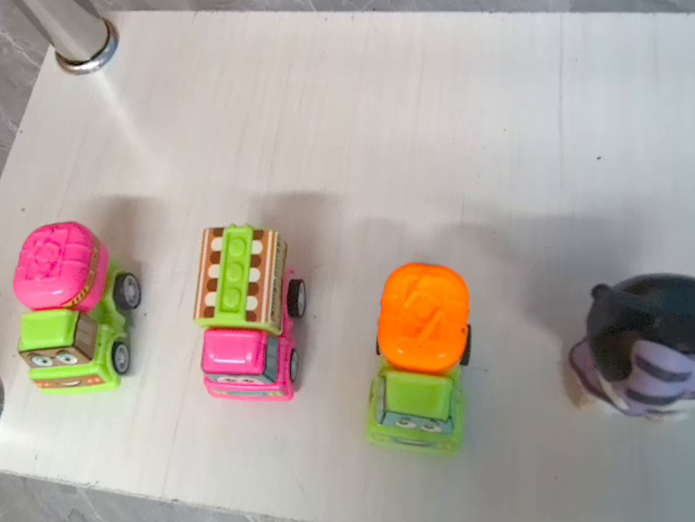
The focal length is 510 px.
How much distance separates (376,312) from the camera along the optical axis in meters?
0.180

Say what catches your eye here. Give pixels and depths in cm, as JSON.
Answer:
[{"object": "pink-top truck", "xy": [68, 313], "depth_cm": 16.0}, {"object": "striped truck", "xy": [249, 317], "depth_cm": 14.8}, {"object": "orange-top truck", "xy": [419, 354], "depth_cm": 14.1}, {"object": "low board", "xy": [491, 140], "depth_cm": 20.1}]

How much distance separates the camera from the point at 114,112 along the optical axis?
9.02 inches

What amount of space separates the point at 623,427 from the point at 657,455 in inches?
0.46

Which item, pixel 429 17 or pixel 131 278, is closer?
pixel 131 278

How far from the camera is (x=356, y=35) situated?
0.229 meters

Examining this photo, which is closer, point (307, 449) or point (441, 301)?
point (441, 301)

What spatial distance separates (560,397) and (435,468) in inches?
1.82

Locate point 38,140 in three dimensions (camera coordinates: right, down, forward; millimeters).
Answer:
(-138, -49, 228)

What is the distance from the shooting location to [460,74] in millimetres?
215

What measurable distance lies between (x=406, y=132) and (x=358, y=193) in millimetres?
31

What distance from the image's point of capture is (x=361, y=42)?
0.227 metres

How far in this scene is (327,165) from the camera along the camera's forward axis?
205 millimetres

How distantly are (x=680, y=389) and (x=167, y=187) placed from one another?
18.6cm

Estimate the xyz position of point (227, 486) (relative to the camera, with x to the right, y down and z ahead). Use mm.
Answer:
(-40, 70, 162)

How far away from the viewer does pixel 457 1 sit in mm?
318

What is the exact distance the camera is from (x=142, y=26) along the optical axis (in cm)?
24.7

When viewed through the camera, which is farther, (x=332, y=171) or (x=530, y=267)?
(x=332, y=171)
